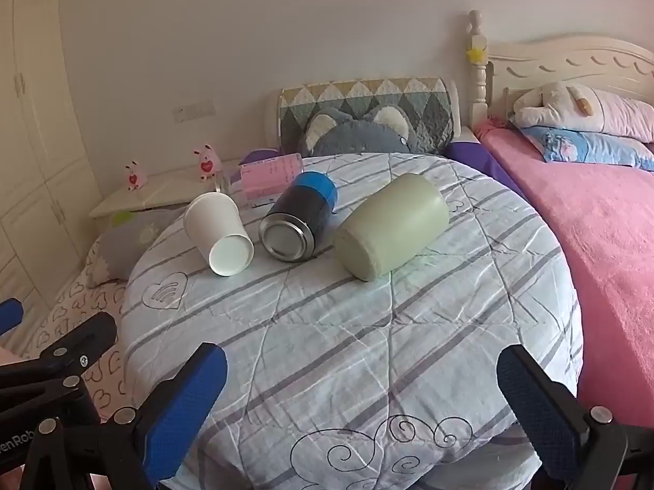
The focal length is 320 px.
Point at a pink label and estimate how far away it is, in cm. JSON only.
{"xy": [268, 176], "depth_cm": 44.8}
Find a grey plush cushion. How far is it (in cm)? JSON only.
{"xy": [122, 245], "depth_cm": 106.5}
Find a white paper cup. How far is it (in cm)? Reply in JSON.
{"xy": [213, 224], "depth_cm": 33.1}
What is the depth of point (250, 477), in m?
0.194
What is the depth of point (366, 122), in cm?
105.3
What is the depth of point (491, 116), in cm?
123.8
